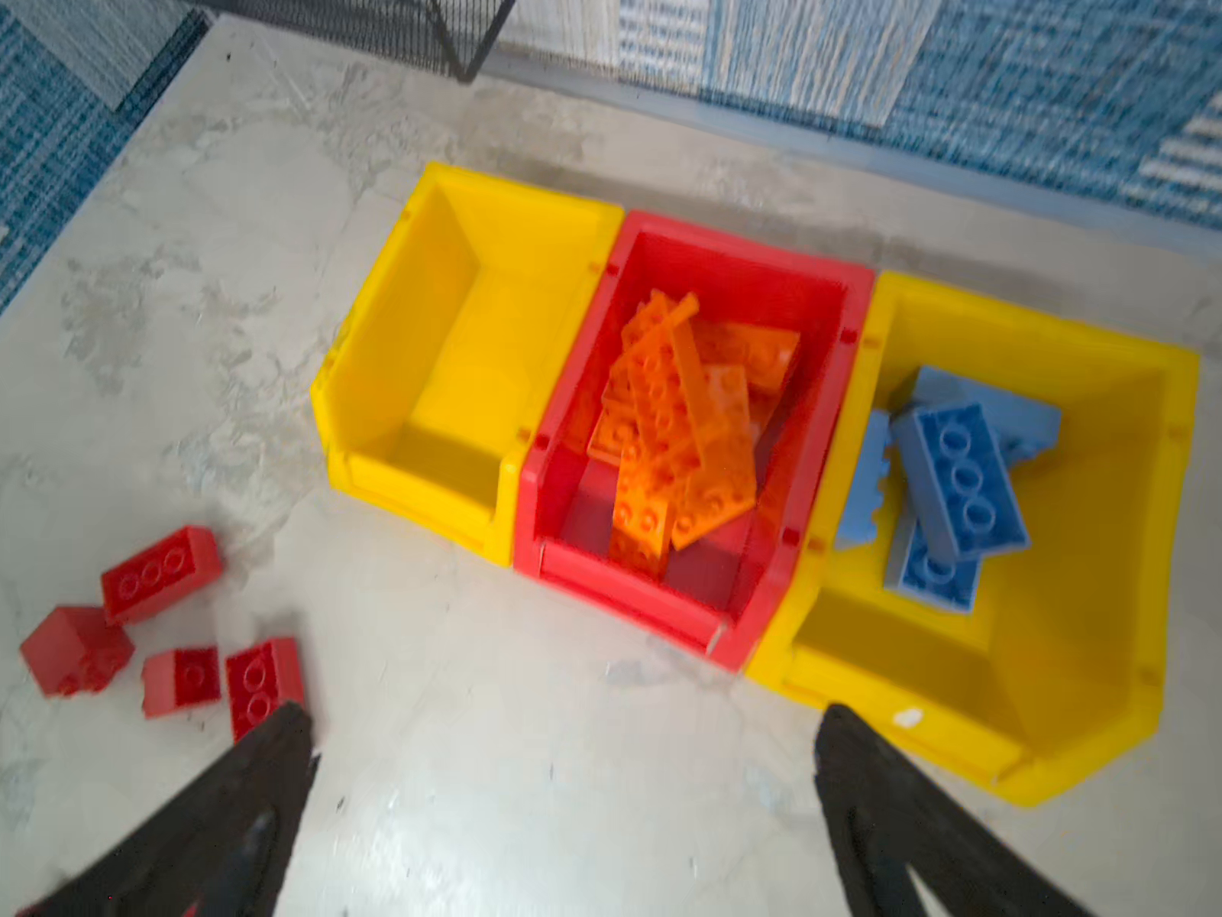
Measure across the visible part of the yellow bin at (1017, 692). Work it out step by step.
Physical span ≈ 17.9 cm
Edges: (931, 759), (1077, 323)
Span in the image = sqrt((1077 - 931)^2 + (759 - 323)^2) = 460 px
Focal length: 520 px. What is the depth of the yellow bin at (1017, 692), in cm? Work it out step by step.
Depth = focal length * physical span / span in the image = 520 * 17.9 / 460 = 20.2 cm
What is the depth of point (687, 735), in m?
0.264
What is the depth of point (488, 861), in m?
0.264
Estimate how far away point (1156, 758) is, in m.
0.232
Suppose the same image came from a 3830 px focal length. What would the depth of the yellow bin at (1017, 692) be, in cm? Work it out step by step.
Depth = focal length * physical span / span in the image = 3830 * 17.9 / 460 = 149.0 cm
